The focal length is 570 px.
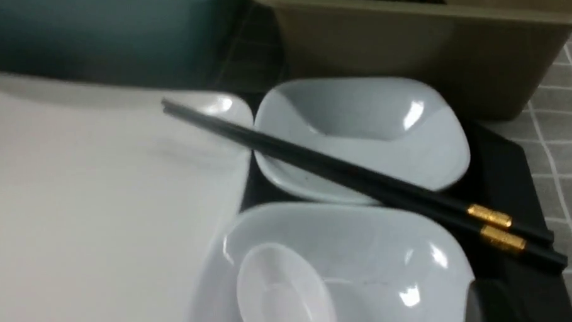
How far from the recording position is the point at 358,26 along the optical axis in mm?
353

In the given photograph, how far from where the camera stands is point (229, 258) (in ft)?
0.967

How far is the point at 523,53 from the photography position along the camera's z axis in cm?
35.4

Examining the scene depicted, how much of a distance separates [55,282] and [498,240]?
22.8 cm

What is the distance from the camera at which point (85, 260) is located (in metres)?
0.317

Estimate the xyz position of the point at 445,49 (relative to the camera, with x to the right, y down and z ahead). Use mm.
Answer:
(101, -71, 357)

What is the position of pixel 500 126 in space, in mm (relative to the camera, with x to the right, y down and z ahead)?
(153, -25, 397)

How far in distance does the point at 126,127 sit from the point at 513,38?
0.847ft

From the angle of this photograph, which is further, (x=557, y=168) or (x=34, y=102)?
(x=34, y=102)

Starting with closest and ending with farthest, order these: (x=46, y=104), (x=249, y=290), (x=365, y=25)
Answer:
(x=249, y=290) → (x=365, y=25) → (x=46, y=104)

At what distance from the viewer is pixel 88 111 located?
1.338 feet

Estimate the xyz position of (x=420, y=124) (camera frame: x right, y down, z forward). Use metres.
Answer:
(0.087, -0.024, 0.367)

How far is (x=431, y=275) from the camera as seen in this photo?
0.281 meters

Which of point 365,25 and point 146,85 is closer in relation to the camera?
point 365,25

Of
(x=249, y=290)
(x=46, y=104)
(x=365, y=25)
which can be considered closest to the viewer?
(x=249, y=290)

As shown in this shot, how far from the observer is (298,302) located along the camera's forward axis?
11.39 inches

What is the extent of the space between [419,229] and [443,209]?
0.019 m

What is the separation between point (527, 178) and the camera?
1.066 feet

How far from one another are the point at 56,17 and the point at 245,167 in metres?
0.162

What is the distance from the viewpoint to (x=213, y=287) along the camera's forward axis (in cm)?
28.7

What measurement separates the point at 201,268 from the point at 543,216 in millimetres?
182

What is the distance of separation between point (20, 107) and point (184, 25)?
0.429 ft

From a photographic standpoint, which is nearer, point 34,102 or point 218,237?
point 218,237
